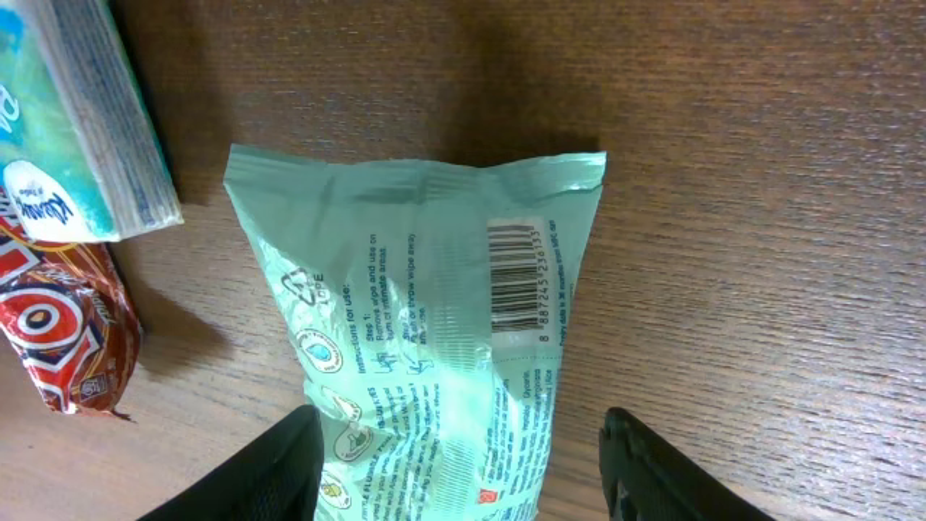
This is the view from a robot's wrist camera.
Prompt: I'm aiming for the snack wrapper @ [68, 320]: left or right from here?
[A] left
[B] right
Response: A

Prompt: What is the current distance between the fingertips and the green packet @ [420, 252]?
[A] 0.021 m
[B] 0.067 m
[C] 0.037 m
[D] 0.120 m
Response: C

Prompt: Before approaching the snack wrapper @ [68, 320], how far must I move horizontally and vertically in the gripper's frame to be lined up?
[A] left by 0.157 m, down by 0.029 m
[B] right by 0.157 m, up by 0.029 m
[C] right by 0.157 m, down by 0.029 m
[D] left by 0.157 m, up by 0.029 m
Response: A

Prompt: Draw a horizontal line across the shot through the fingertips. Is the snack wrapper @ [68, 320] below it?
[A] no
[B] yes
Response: A

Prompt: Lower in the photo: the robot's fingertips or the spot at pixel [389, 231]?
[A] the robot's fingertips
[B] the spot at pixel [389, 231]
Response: A

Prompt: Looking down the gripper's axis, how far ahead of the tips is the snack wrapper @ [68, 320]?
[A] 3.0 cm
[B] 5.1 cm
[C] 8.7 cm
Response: C

